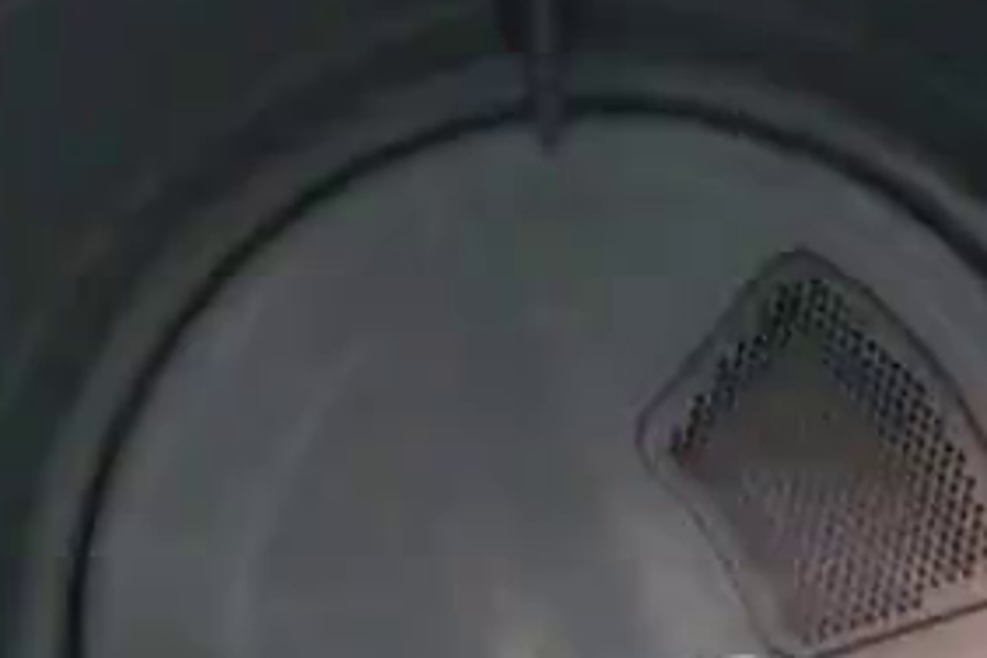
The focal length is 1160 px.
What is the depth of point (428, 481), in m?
0.714
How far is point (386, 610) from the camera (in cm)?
71.2
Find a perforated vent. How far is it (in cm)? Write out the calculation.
Pixel: (838, 460)
Edges: (728, 312), (929, 620)
Apparent span = sqrt((929 - 728)**2 + (620 - 312)**2) = 368 px
Physical span ~ 21.8 cm
Distance from the camera = focal length * physical span / apparent span = 1160 * 21.8 / 368 = 68.7 cm
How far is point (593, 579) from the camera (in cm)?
71.4
